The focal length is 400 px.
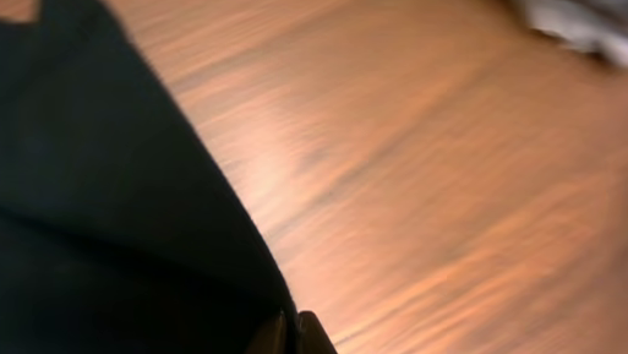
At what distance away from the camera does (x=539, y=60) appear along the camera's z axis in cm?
35.5

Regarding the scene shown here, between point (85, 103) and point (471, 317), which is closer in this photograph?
point (85, 103)

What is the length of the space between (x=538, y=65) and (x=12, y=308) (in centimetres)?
43.9

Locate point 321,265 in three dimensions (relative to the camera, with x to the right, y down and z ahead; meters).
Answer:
(0.005, 0.064, 0.286)

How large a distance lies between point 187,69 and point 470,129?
0.23 meters

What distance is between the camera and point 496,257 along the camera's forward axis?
319mm

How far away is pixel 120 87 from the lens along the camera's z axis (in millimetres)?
271

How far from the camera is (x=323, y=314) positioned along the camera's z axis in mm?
281

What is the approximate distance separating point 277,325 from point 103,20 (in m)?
0.28

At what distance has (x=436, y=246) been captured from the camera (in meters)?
0.31

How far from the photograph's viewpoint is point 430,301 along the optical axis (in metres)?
0.30

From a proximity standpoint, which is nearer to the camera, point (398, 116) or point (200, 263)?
point (200, 263)

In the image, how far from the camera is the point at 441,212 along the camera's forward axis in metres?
0.31

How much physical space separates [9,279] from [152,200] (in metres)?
0.10

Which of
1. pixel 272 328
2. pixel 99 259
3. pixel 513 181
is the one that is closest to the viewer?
pixel 272 328

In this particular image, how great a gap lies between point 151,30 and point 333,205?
0.601 ft

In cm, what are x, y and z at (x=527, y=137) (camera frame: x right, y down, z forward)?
(17.7, -3.2, 34.1)

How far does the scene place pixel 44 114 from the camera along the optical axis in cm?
25.7

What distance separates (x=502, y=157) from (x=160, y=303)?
0.28m

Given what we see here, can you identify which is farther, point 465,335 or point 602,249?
point 602,249

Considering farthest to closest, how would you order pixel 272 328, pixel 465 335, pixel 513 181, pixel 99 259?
pixel 513 181 → pixel 465 335 → pixel 99 259 → pixel 272 328

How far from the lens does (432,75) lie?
329mm

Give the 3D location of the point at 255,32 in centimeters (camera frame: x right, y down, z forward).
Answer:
(-4.5, -10.9, 29.9)
